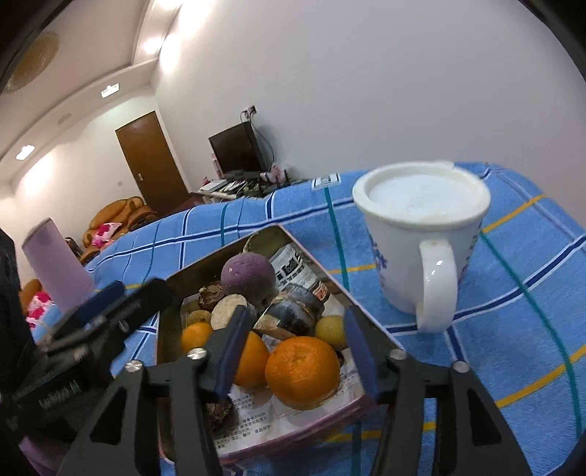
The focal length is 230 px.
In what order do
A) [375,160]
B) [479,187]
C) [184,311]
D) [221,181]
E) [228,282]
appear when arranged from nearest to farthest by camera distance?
[479,187] < [228,282] < [184,311] < [375,160] < [221,181]

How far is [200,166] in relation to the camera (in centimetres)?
300.6

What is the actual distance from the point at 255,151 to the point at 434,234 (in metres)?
1.725

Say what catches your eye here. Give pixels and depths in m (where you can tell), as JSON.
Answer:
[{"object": "small yellow fruit", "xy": [329, 331], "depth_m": 0.147}, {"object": "large orange", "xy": [301, 371], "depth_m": 0.116}, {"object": "white mug", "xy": [421, 238], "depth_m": 0.109}, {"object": "lilac cup", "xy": [55, 267]}]

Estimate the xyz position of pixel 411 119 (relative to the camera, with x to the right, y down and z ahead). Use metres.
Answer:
(0.530, -0.609, 0.796)

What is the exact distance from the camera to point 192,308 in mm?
235

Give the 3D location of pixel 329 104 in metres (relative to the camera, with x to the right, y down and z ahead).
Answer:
(0.190, -0.835, 1.059)

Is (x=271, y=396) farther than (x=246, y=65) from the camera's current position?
No

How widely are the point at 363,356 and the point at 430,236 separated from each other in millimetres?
71

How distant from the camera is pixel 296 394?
113mm

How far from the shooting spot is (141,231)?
37.9cm

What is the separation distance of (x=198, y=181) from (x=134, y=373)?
4.021 metres

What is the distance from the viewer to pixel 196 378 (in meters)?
0.063

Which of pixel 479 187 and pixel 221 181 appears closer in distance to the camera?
pixel 479 187

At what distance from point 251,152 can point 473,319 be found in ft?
5.893

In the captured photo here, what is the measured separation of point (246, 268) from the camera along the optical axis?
19.5 cm

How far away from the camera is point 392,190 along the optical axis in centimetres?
14.4

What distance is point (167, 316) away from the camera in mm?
191
